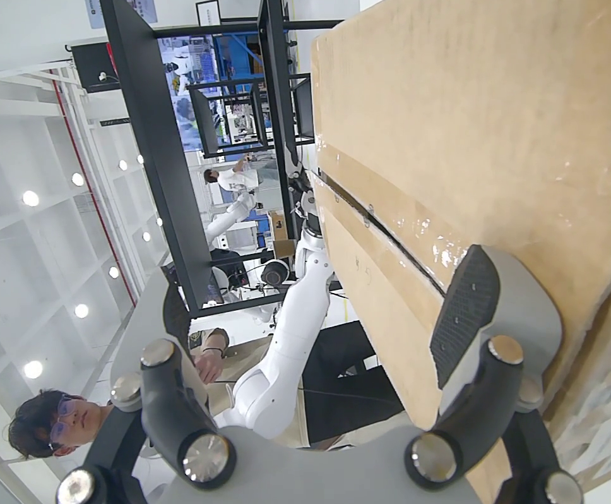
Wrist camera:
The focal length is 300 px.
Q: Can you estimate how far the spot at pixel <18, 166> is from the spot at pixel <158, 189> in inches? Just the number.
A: 176.3
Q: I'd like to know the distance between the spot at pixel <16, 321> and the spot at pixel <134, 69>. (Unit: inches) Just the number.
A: 169.4
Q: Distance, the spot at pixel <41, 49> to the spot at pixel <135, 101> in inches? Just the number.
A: 148.4
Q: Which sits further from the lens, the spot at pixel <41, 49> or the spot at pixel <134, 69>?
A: spot at pixel <41, 49>
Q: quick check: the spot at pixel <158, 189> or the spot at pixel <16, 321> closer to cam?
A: spot at pixel <158, 189>
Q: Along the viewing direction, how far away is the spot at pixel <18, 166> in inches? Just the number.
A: 149.2
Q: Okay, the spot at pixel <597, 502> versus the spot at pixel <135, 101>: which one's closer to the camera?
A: spot at pixel <597, 502>
